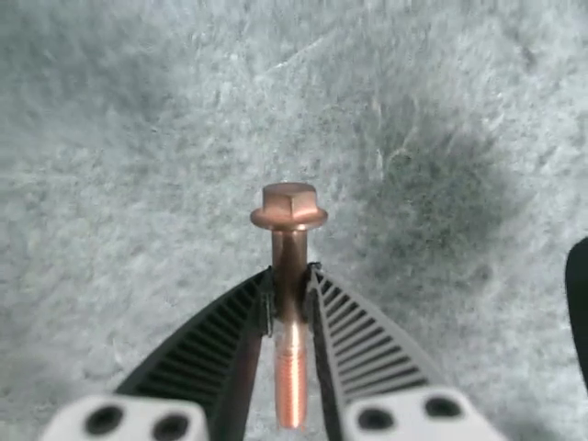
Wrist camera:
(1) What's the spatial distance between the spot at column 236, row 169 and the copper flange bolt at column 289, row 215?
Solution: A string stretched from the spot at column 236, row 169 to the copper flange bolt at column 289, row 215 would measure 99 mm.
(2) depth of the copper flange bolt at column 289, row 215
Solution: The distance from the camera to the copper flange bolt at column 289, row 215 comes out to 121 mm.
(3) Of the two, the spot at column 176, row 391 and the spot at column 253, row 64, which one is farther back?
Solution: Of the spot at column 176, row 391 and the spot at column 253, row 64, the one farther from the camera is the spot at column 253, row 64.
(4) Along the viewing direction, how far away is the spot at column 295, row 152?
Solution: The camera sees the spot at column 295, row 152 at a depth of 211 mm.
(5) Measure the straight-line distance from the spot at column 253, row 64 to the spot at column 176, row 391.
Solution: The 3D distance between the spot at column 253, row 64 and the spot at column 176, row 391 comes to 159 mm.
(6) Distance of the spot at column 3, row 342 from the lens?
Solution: Looking through the camera, the spot at column 3, row 342 is about 242 mm away.
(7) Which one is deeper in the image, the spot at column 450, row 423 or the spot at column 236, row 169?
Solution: Seen from the camera, of the spot at column 236, row 169 and the spot at column 450, row 423 the further one is the spot at column 236, row 169.
